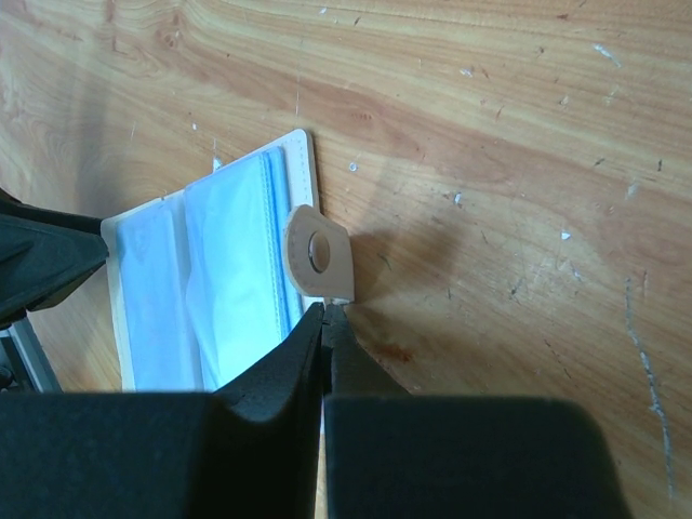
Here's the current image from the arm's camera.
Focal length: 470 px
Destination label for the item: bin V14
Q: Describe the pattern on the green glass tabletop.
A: The tabletop isn't green glass; it's light brown with a wood-grain pattern.
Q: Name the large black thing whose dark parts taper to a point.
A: the gripper's jaws
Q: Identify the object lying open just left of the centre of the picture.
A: a holder with plastic sleeves
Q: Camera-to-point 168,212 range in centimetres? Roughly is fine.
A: 22 cm
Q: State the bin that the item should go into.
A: The item should go into bin V14.
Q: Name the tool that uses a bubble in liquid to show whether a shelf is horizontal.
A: a spirit level
